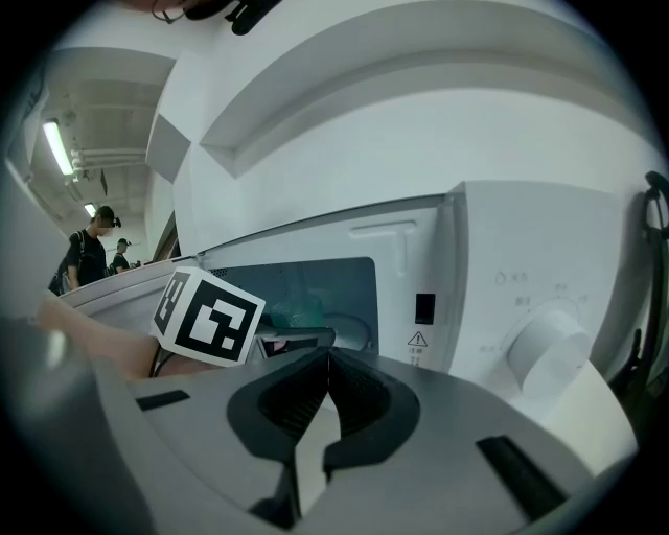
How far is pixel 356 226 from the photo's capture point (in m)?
0.10

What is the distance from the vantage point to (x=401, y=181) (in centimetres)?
31.4

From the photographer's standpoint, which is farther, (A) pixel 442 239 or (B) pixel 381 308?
(B) pixel 381 308

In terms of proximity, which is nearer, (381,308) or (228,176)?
(381,308)

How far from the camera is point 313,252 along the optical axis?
4.67 inches

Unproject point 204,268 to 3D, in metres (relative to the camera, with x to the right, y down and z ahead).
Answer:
(-0.227, 0.001, 0.231)

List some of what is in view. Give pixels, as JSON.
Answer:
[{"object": "knob", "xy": [543, 351]}]

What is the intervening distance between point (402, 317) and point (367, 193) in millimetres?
334

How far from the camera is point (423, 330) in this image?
0.09 metres

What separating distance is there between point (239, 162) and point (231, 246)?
60.8 centimetres

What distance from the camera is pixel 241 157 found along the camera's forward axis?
20.40 inches

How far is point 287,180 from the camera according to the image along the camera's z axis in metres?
0.45

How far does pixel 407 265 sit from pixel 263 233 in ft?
0.41

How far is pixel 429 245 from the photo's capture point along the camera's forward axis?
80 mm

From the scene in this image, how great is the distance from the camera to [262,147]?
46.1 centimetres

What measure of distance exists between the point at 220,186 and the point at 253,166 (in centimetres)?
16.6

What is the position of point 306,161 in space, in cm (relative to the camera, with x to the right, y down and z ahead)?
(-8.0, -30.7, 40.3)

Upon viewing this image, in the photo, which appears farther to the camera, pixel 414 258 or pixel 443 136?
pixel 443 136
